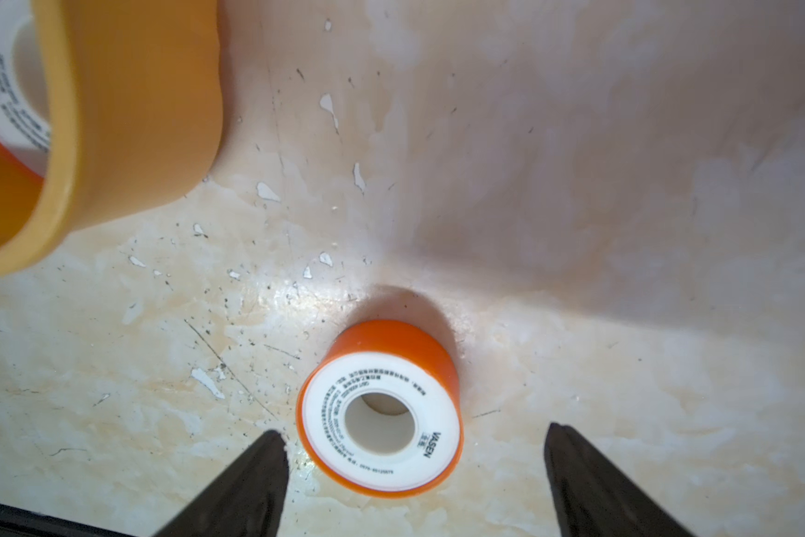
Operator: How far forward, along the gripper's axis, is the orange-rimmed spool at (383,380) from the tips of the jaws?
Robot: The approach-axis offset between the TCP and the orange-rimmed spool at (383,380) is 3.5 centimetres.
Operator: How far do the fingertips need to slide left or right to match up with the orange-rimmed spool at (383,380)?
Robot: Lining my fingers up with the orange-rimmed spool at (383,380) takes a sideways move of 1.6 centimetres to the left.
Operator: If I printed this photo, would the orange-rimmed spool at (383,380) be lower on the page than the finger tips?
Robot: No.
